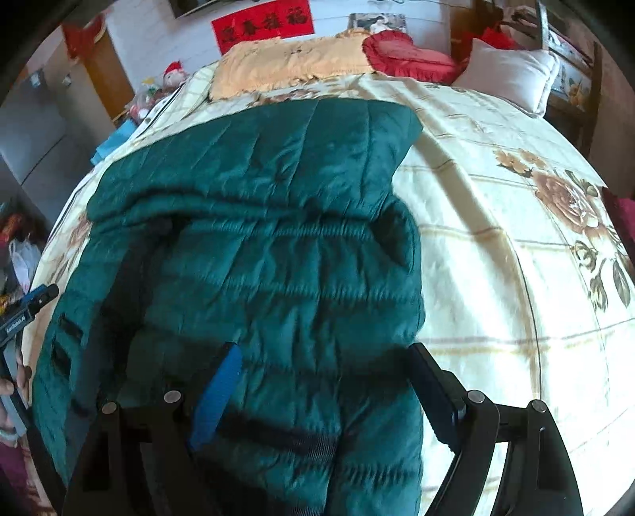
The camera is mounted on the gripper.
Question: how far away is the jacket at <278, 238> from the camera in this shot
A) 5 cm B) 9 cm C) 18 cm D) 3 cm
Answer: C

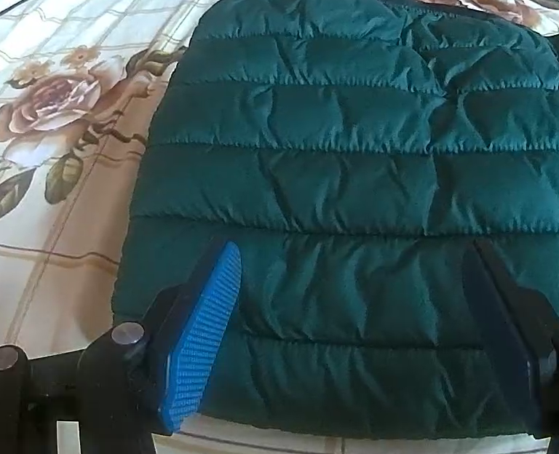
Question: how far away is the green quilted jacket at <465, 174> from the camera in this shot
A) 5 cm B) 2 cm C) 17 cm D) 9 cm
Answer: C

